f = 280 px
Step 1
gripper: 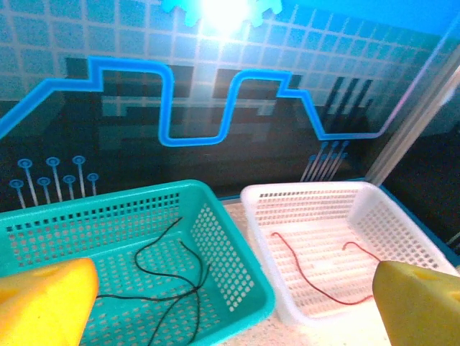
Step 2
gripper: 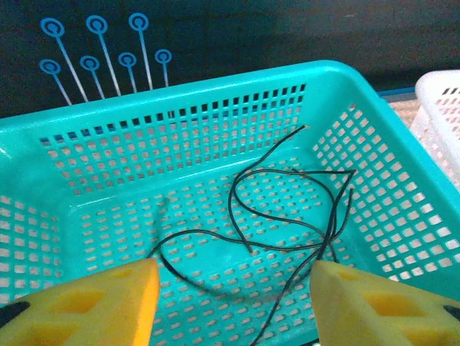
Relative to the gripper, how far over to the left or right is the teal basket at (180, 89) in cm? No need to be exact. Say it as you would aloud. Five centimetres left
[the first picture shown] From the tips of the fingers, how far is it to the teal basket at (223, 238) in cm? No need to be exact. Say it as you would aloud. Thirty-seven centimetres
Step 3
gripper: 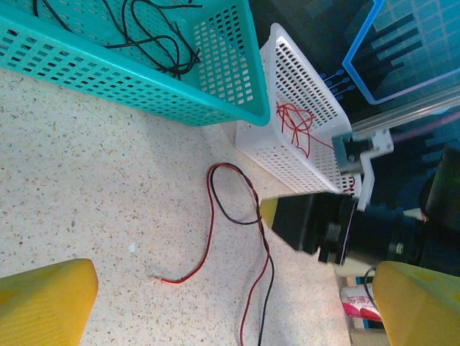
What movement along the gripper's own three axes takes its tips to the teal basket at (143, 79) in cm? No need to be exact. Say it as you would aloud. Seven centimetres left; four centimetres up; seventeen centimetres forward
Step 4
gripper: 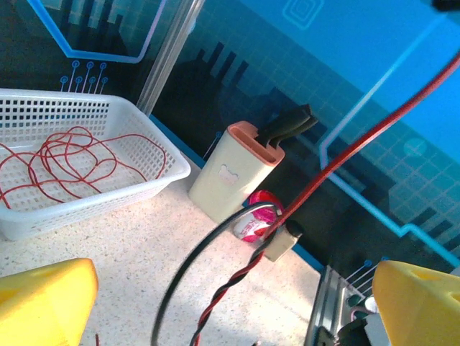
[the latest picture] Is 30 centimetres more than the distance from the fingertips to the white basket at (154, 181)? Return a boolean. False
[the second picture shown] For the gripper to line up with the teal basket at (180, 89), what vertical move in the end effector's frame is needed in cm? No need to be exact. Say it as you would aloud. Three centimetres up
